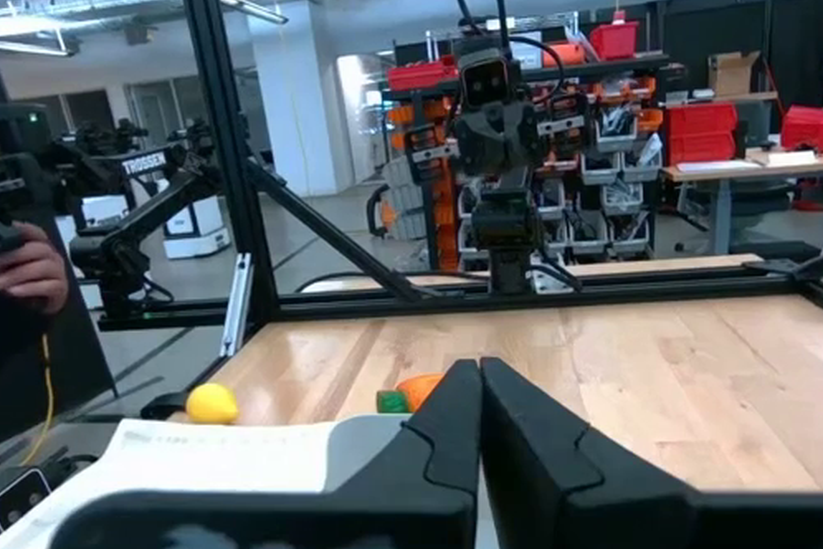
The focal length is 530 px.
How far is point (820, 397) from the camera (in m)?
0.46
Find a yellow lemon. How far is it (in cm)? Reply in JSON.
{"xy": [210, 402], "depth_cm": 50.9}
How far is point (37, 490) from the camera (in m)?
0.40
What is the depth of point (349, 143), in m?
5.07
